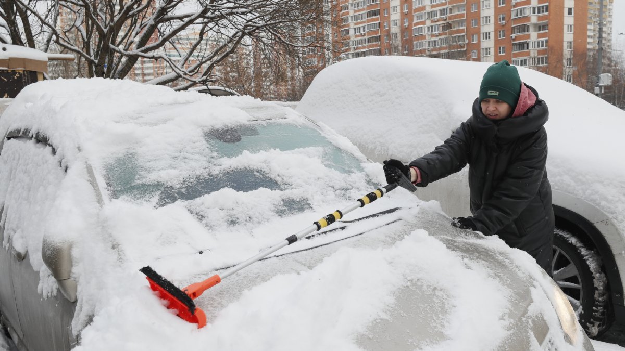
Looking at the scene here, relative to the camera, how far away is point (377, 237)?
2125mm

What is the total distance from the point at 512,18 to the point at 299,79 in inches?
1866

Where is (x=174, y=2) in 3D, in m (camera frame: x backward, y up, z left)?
(-13.20, 4.79, 3.81)

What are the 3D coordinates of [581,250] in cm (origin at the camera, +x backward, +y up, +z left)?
(-308, -49, -174)

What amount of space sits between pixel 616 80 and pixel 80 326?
167 feet

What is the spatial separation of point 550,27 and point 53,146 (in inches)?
2438

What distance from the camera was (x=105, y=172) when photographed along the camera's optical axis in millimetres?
2098

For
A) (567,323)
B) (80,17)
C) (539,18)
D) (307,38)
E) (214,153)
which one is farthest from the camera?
(539,18)

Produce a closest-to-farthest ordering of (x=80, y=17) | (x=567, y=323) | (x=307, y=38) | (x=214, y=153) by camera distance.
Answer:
(x=567, y=323)
(x=214, y=153)
(x=80, y=17)
(x=307, y=38)

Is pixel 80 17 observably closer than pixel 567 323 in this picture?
No

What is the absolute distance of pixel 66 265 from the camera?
1.72 metres

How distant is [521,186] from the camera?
2453 mm

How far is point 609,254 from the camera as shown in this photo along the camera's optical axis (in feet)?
9.75

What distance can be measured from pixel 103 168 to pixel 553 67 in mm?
52582

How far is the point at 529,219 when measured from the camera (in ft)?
8.47

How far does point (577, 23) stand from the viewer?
56062 mm

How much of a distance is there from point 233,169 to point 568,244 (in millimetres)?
2263

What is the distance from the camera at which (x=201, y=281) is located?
5.50 ft

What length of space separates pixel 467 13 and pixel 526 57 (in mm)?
9526

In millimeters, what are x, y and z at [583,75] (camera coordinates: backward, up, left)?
(-44562, 9390, -25324)

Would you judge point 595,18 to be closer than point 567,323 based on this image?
No

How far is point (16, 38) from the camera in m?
12.4
